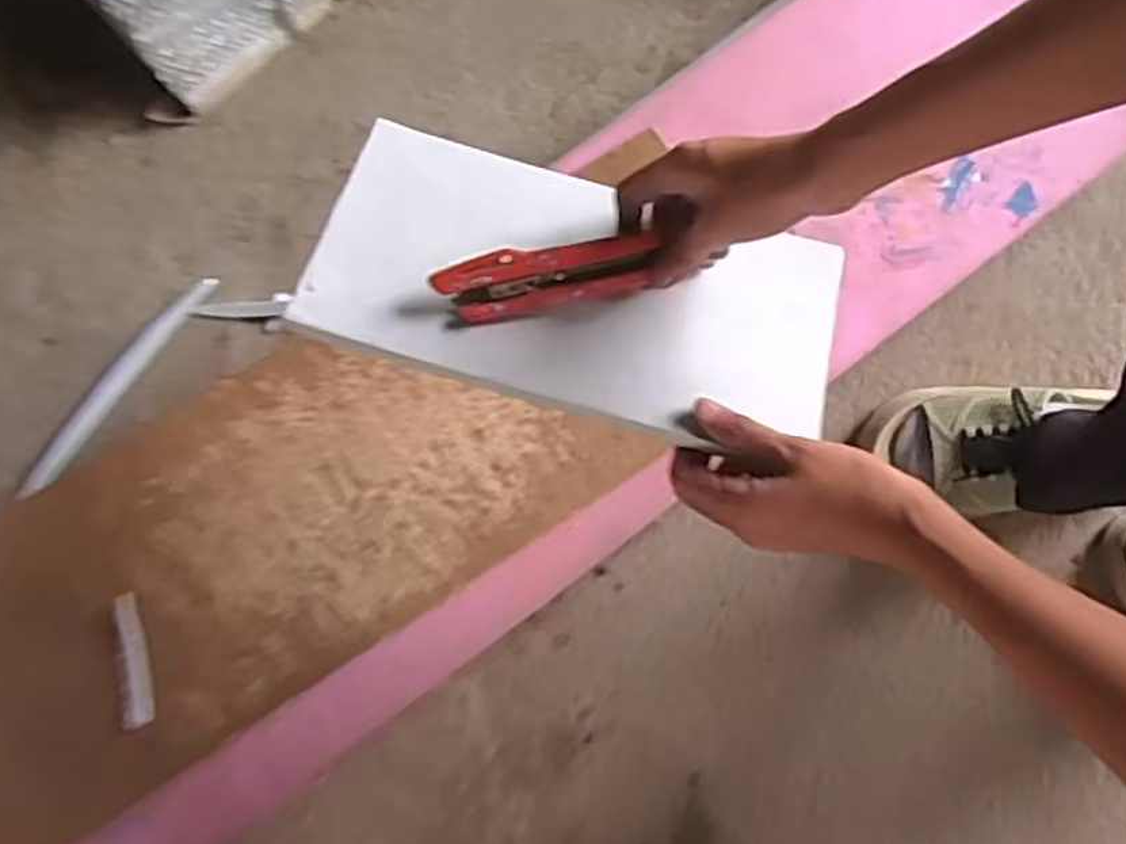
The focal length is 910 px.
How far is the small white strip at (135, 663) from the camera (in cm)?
63.7
